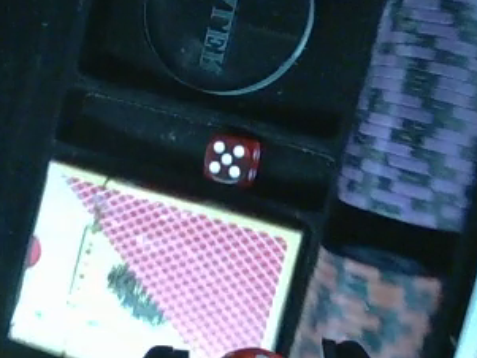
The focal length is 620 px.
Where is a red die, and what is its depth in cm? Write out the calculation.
Position in the image: (232, 156)
Edges: (205, 155), (256, 164)
Size in the image = sqrt((256 - 205)^2 + (164 - 155)^2) = 52 px
Physical size: about 1.7 cm
Depth = focal length * physical size / size in the image = 620 * 1.7 / 52 = 20.3 cm
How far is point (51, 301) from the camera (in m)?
0.213
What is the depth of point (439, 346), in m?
0.180
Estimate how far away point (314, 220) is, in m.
0.200
